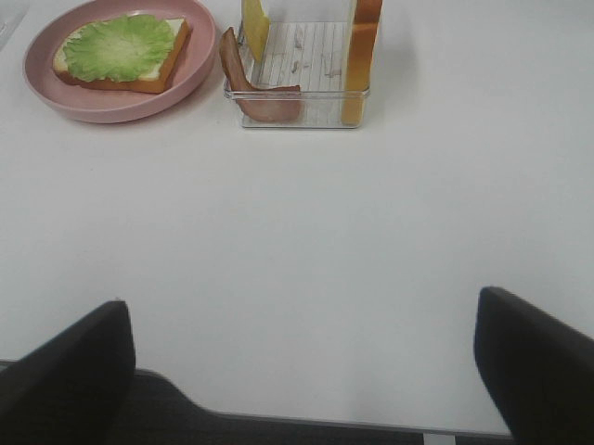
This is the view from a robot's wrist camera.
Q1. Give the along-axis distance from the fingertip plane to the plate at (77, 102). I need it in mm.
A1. 388

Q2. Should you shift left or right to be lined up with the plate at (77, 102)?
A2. left

